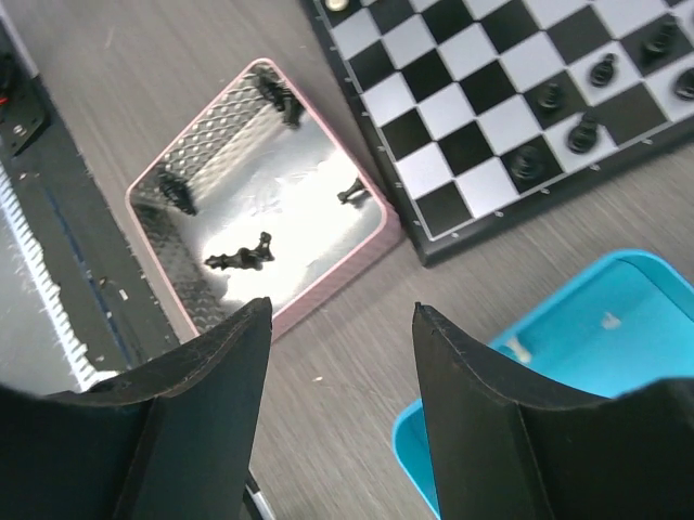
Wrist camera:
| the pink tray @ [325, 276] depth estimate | 28.6 cm |
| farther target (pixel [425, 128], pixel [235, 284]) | pixel [235, 284] |
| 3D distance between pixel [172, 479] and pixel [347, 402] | 27.0 cm |
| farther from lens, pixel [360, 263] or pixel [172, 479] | pixel [360, 263] |
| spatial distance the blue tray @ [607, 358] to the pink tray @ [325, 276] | 18.7 cm |
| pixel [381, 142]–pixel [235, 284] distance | 17.0 cm |
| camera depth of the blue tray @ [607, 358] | 26.5 cm |
